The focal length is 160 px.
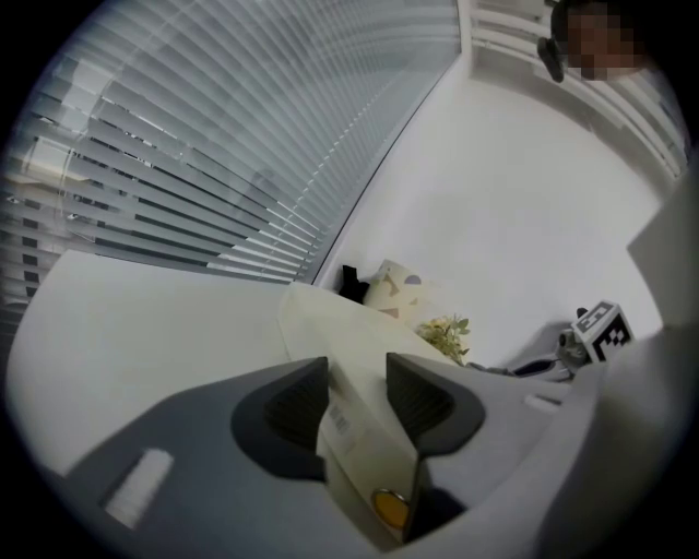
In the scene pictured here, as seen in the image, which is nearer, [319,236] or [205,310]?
[205,310]

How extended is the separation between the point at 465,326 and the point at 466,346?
0.157 m

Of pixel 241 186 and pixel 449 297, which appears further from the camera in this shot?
pixel 449 297

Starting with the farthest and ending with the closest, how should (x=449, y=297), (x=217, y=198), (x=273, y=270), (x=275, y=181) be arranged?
(x=449, y=297) > (x=273, y=270) > (x=275, y=181) > (x=217, y=198)

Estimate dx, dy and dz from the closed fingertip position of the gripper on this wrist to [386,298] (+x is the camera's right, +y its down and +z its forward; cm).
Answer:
(9.9, 0.6, 37.8)

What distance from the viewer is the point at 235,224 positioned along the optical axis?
25.2 cm

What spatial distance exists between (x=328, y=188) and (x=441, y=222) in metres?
0.470

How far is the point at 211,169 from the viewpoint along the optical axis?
0.571 feet

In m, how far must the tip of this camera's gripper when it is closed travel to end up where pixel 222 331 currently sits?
0.129

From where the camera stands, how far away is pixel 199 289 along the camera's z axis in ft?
0.514

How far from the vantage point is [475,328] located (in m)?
0.510

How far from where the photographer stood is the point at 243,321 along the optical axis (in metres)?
0.162

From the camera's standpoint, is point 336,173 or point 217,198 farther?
point 336,173

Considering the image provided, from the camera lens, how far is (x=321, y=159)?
323mm

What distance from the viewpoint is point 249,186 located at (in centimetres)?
23.8

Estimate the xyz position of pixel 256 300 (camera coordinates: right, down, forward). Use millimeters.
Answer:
(-142, 33, 227)

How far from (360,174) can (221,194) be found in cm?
38.5

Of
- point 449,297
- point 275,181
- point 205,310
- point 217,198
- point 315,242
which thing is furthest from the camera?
point 449,297

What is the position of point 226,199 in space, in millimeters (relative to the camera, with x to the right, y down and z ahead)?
(-204, -132, 218)

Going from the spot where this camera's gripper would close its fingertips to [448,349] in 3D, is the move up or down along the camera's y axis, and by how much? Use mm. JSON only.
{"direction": "down", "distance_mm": 164}

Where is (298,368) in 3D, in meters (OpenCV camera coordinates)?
(-0.026, 0.046, 0.076)

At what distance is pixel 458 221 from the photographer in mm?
566

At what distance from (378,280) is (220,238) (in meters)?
0.432

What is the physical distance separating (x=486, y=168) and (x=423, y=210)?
0.370 metres

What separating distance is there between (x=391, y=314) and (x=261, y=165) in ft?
1.590

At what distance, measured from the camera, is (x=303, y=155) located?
0.284m

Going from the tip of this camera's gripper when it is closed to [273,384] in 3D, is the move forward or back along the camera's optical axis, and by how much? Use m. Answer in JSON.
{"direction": "back", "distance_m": 0.054}
